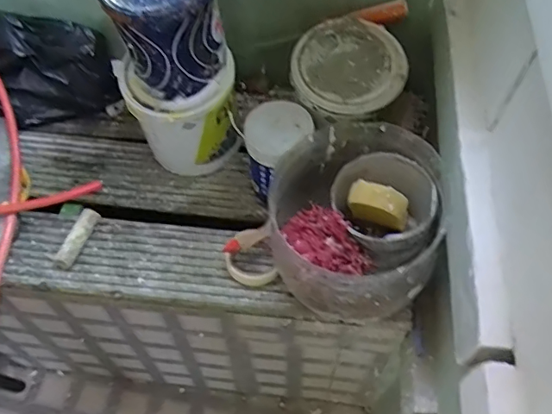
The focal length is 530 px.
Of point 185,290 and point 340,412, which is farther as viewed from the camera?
point 340,412

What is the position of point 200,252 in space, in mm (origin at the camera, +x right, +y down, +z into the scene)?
(-129, 77, 902)

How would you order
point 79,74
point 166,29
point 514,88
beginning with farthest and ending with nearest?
point 79,74 > point 166,29 > point 514,88

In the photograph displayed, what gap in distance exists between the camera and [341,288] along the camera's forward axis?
2.247ft

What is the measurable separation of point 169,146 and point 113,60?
0.264 metres

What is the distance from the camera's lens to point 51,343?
42.86 inches

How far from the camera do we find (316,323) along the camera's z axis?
33.96 inches

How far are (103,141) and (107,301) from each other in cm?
33.1

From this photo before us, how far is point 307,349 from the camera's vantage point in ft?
3.254

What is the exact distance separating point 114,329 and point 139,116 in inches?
15.82

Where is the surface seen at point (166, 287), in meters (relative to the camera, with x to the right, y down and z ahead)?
(-0.179, 0.132, 0.866)

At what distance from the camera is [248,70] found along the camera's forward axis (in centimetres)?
102.4

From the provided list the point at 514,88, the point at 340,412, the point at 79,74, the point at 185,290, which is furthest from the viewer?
the point at 340,412

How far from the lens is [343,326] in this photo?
0.861m

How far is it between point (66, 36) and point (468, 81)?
0.668 m

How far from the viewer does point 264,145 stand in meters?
0.837

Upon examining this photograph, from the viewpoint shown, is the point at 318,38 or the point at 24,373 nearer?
the point at 318,38

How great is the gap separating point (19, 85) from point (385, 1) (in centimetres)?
67.0

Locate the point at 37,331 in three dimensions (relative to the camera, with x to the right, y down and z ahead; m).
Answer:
(-0.471, 0.246, 1.044)

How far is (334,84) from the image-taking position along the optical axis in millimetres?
826

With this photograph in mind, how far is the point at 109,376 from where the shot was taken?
1.268 m

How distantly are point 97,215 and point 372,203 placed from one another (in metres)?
0.488

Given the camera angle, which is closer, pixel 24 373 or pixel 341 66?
pixel 341 66
